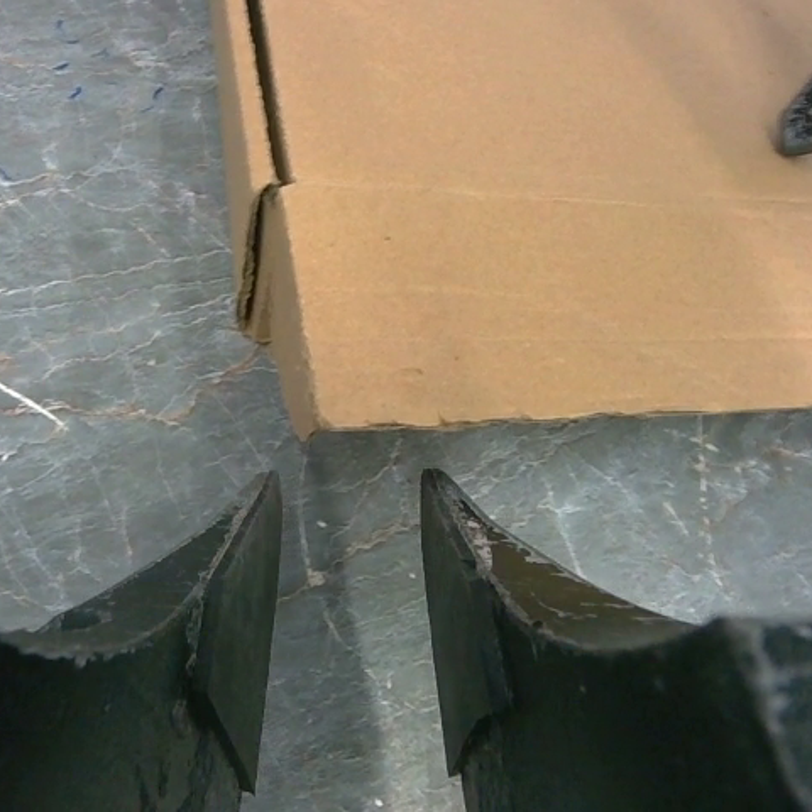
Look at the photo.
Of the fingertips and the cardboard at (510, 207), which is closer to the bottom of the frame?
the fingertips
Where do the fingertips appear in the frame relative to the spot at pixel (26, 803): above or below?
above
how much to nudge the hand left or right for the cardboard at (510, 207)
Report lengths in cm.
4.0 right
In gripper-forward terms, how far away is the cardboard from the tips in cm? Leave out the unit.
5.6
